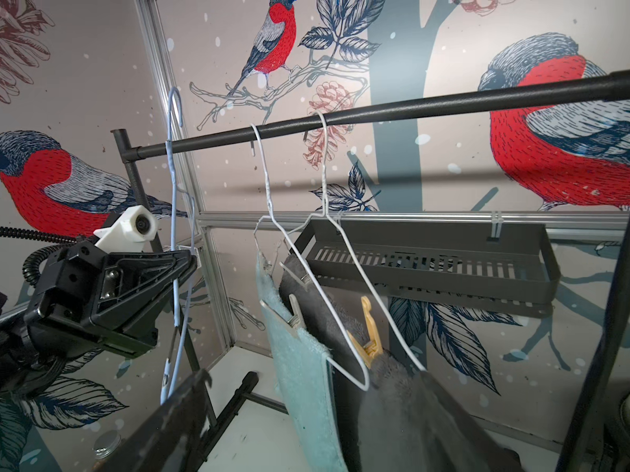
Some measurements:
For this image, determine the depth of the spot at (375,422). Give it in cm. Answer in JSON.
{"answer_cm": 24.9}
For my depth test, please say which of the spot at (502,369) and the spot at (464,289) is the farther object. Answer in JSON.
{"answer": "spot at (502,369)"}
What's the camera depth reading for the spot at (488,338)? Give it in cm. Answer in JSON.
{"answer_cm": 55.4}
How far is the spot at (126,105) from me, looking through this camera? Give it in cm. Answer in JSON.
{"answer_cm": 63.1}
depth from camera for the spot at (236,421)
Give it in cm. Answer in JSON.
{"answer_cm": 63.2}
